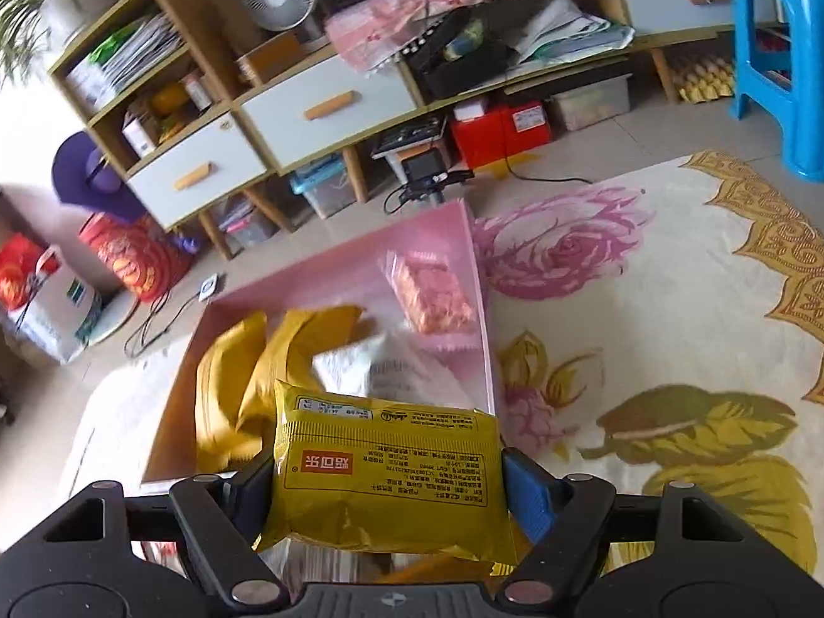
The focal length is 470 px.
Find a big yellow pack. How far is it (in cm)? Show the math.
Pixel: (367, 474)
Endpoints: (275, 464), (503, 479)
Apparent size = √((503 − 275)² + (479 − 464)²) = 228 px
True size ≈ 6.0 cm
Distance from the camera = focal length × true size ÷ apparent size = 470 × 6.0 ÷ 228 = 12.4 cm
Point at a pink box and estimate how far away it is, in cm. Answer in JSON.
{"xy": [346, 272], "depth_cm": 38.6}
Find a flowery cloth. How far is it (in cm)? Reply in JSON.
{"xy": [677, 326], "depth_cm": 24.4}
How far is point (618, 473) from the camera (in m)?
0.210
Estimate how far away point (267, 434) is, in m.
0.301
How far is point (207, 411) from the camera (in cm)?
31.5
